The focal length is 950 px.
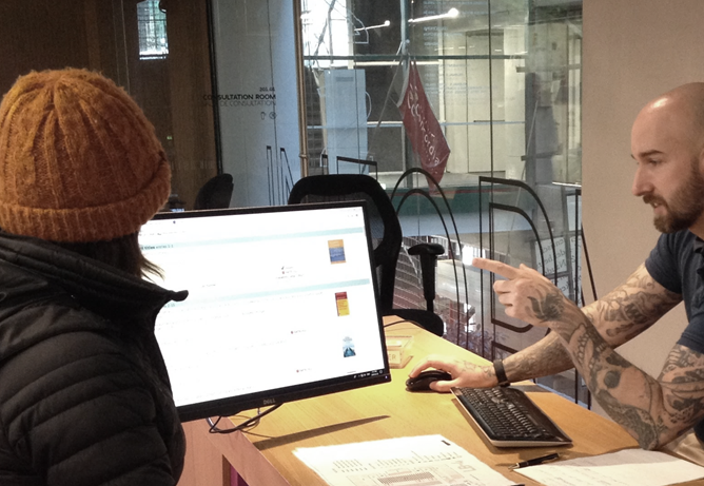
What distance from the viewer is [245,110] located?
295 inches

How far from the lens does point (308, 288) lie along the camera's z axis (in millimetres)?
1987

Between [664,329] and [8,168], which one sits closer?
[8,168]

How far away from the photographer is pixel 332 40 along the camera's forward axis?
6.40 meters

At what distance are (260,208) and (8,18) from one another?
5.68m

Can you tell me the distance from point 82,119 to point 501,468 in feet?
3.29

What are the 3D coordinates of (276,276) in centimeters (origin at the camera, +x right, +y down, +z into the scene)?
(-15, 7, 196)

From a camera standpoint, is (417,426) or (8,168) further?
(417,426)

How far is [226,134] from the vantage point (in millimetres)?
7558

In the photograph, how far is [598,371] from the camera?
6.13 ft

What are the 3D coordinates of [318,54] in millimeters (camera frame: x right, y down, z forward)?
(-231, -1315, 6650)

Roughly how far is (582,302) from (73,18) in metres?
4.66

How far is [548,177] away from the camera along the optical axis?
446 cm

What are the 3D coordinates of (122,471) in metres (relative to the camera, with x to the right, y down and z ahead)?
(-0.27, 0.27, 1.13)

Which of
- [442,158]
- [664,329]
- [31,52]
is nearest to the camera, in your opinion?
[664,329]

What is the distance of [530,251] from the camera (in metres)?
4.64

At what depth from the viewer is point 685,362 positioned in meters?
1.82

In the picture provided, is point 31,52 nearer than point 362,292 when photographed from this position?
No

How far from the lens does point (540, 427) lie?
1924mm

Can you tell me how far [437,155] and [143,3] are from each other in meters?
3.04

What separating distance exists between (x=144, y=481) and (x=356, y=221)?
3.35ft

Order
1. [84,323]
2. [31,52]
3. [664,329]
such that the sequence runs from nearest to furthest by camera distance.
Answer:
[84,323] → [664,329] → [31,52]

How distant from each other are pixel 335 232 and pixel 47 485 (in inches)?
39.2
